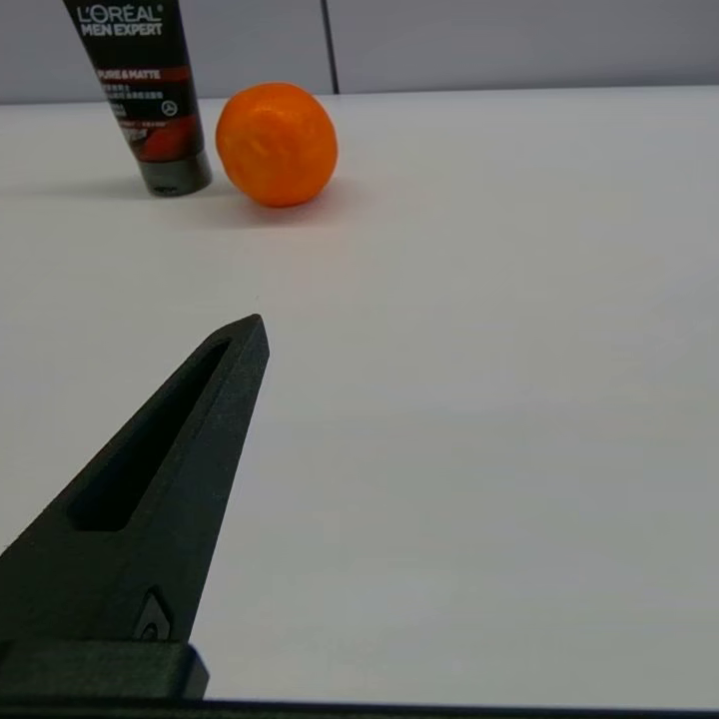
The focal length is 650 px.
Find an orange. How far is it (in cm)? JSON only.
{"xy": [276, 131], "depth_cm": 38.3}
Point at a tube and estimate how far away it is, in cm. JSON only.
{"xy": [129, 28], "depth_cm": 38.6}
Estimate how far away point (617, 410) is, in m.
0.277
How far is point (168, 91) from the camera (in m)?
0.410
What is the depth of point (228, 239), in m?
0.405
